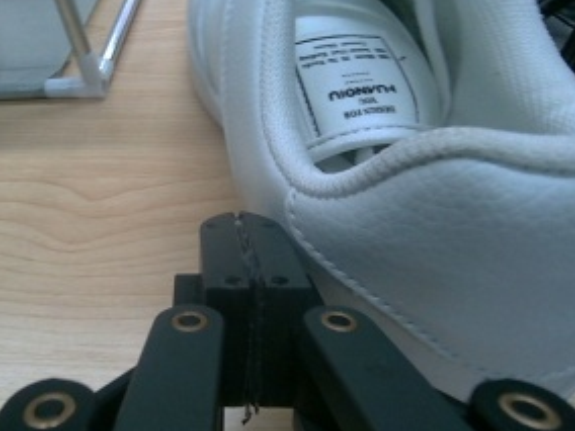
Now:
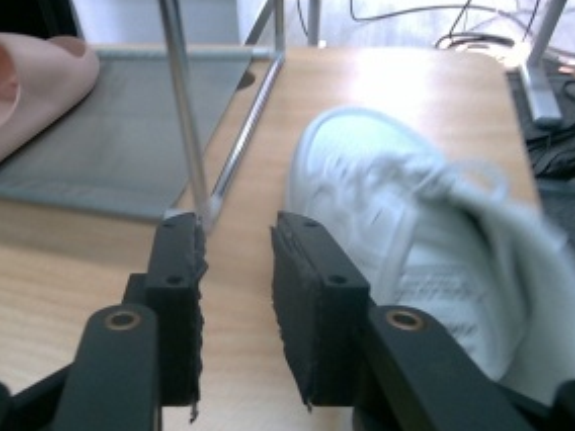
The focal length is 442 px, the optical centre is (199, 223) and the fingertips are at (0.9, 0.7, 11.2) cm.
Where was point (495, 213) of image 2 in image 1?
out of view
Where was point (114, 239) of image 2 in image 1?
out of view
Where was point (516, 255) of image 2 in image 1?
[441, 20]
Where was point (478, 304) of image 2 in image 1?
[396, 68]
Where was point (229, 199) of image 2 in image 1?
[122, 62]
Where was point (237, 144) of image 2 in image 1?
[124, 10]
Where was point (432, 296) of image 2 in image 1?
[343, 63]
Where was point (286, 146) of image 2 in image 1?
[181, 4]
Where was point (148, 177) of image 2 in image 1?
[24, 55]
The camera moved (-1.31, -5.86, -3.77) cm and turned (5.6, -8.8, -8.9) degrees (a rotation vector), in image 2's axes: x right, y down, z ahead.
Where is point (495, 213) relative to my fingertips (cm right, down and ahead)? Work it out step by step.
In image 1: out of view, so can't triangulate
Estimated depth ~ 18.1 cm
Right of the camera ~ 12.3 cm
Down from the camera ~ -0.4 cm
Offset = (right, down, depth) - fingertips = (12.3, -0.4, 18.1) - (0.9, 0.7, 11.2) = (11.4, -1.1, 6.9) cm
If I closed now, would that point be between the fingertips? no
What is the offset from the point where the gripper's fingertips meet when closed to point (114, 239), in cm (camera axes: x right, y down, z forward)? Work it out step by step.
In image 1: out of view, so can't triangulate
Estimated depth ~ 31.2 cm
Right of the camera = (x - centre x) * depth / focal length = (114 - 199) * 31.2 / 442 = -6.0 cm
Down from the camera = (y - centre y) * depth / focal length = (239 - 223) * 31.2 / 442 = 1.1 cm
Offset = (right, down, depth) - fingertips = (-6.0, 1.1, 31.2) - (0.9, 0.7, 11.2) = (-6.9, 0.4, 20.0) cm
If I closed now, would that point be between the fingertips? no
